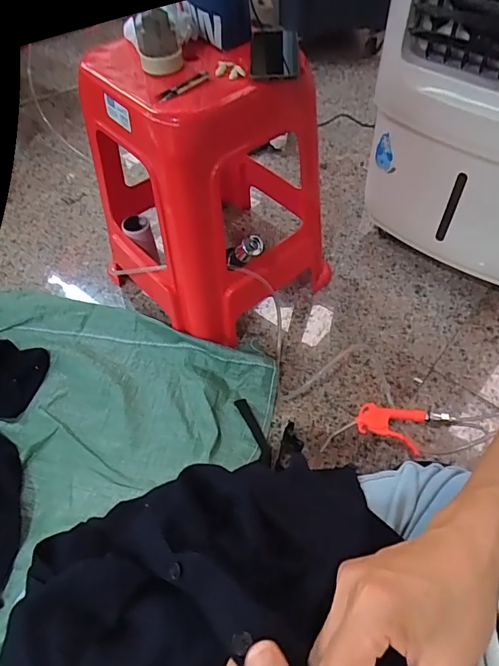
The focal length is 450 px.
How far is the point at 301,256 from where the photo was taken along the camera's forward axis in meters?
0.970

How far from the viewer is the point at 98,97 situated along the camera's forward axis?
27.68 inches

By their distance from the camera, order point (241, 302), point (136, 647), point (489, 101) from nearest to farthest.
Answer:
1. point (136, 647)
2. point (489, 101)
3. point (241, 302)

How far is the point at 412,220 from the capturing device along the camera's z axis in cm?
96.8

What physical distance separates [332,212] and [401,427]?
633mm

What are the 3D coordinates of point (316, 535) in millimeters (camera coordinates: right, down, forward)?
(56, 170, 376)

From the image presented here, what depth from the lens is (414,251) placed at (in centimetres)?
111.8

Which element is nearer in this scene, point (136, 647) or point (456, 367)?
point (136, 647)

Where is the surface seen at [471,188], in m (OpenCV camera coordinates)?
(0.417, -0.271, 0.842)

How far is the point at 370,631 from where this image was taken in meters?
0.229

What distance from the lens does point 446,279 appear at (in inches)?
42.34

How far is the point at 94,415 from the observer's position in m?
0.891

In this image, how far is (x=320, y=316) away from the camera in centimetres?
101.9

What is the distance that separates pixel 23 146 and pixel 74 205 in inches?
15.76

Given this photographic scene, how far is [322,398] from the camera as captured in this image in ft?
2.981

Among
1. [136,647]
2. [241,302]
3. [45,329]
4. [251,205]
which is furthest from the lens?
[251,205]

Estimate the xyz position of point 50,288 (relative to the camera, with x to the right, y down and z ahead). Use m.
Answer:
(-0.484, -0.108, 1.092)

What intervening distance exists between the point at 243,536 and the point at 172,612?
2.82 inches

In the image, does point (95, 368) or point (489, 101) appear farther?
point (95, 368)

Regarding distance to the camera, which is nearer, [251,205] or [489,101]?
[489,101]

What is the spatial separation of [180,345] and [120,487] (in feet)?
0.995

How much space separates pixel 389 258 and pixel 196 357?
1.799 feet

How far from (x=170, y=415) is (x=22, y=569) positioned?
0.346m
